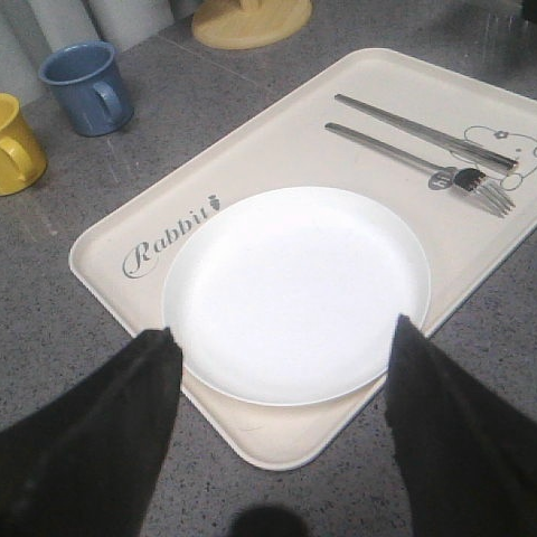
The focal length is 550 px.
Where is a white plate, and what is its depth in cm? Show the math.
Position in the image: (289, 290)
Edges: (163, 296), (429, 296)
Size in the image = 429 - 163 = 266 px
Actual size ~ 18.0 cm
Depth = focal length * actual size / size in the image = 550 * 18.0 / 266 = 37.2 cm
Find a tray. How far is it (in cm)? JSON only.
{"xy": [122, 256], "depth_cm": 44.0}
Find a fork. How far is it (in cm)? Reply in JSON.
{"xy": [470, 179], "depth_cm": 42.5}
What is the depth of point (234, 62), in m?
0.622
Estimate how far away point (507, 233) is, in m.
0.400
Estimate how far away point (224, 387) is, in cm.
33.9
